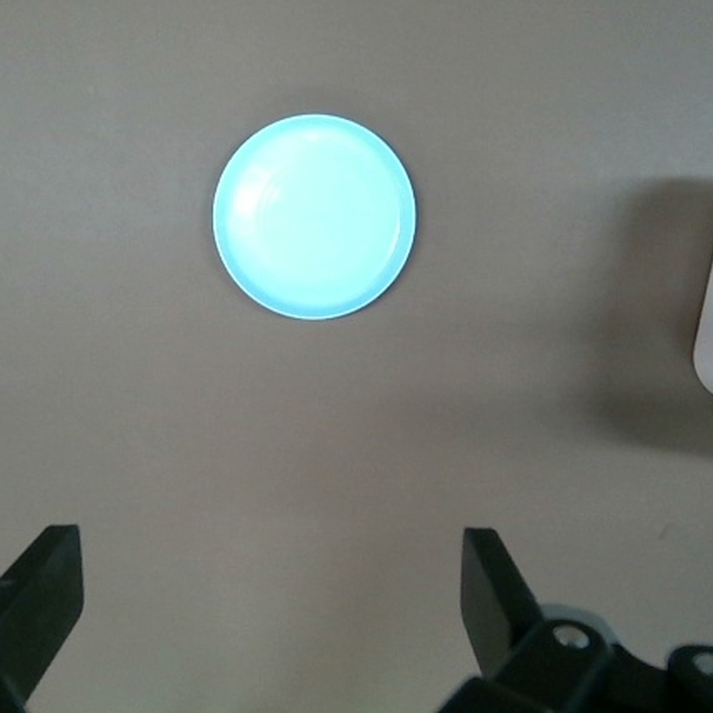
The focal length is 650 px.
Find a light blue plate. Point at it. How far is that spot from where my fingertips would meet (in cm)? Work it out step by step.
Where the fingertips would meet: pixel (271, 564), depth ≈ 16.4 cm
Light blue plate: pixel (315, 214), depth ≈ 60.2 cm
Forward = object depth − fingertip depth = 60.2 − 16.4 = 43.8 cm
Right of the fingertips ≈ 1.4 cm
Down from the fingertips ≈ -16.1 cm
Straight-line distance = √(forward² + right² + down²) = √(43.8² + 1.4² + (-16.1)²) = 46.7 cm
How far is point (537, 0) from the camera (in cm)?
57.6
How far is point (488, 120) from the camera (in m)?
0.591
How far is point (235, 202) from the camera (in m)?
0.601
